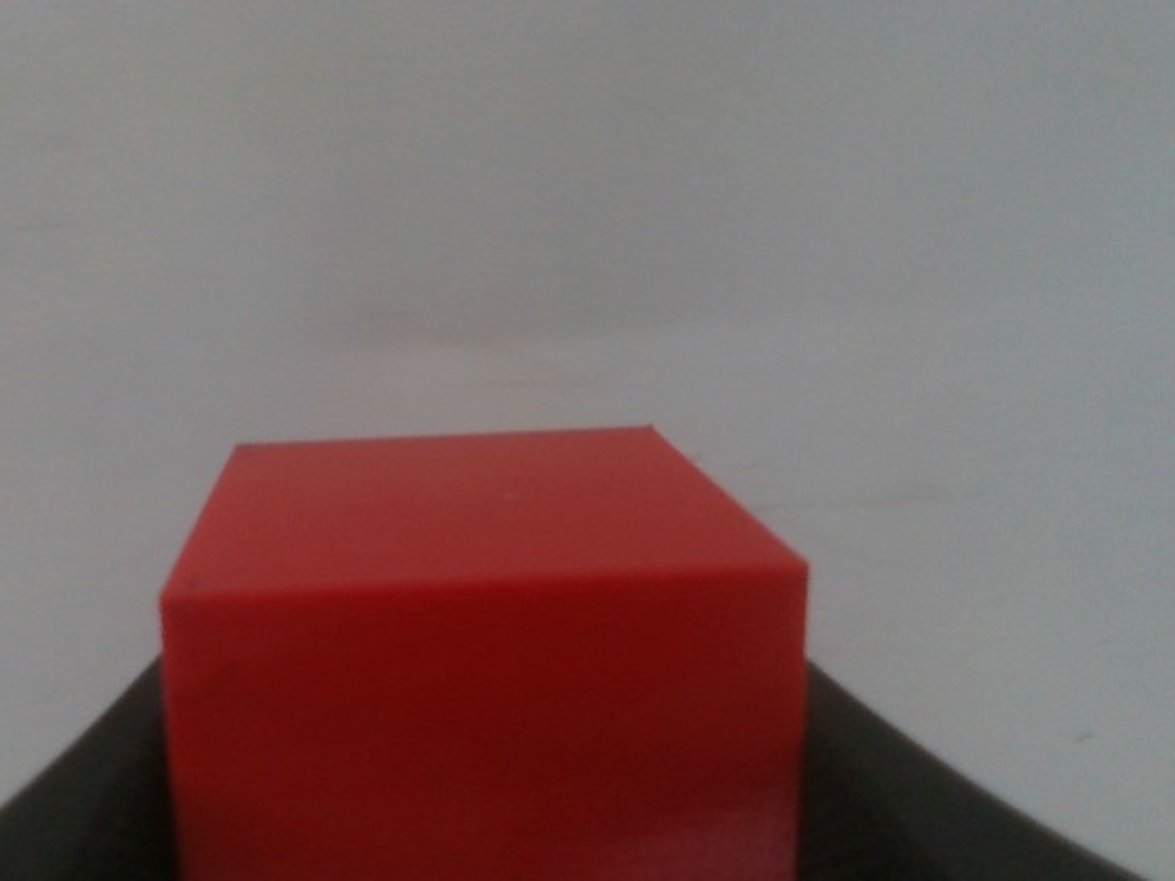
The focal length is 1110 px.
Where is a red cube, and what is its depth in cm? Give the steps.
Location: (488, 661)
Edges: (165, 654), (804, 654)
Apparent span = 804 - 165 = 639 px
Real span ≈ 5.6 cm
Distance from the camera = focal length * real span / apparent span = 1110 * 5.6 / 639 = 9.7 cm
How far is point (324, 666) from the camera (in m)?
0.095
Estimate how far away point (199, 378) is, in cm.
18.1
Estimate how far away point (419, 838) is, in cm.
9.9
